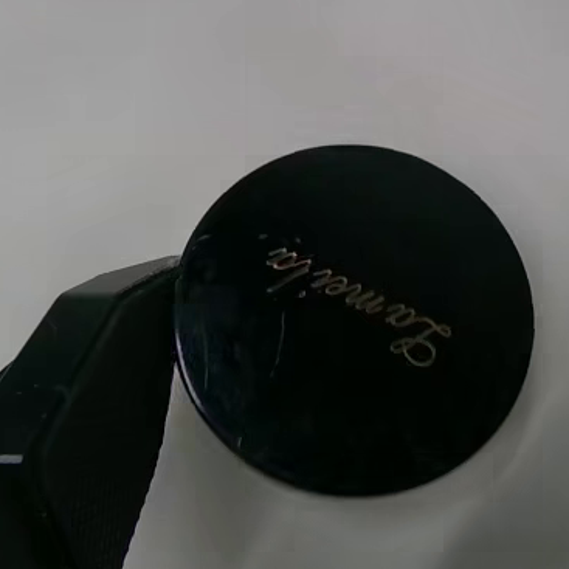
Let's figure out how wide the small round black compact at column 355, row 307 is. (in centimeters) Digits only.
5.0
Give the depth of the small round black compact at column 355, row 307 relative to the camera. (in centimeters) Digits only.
8.5
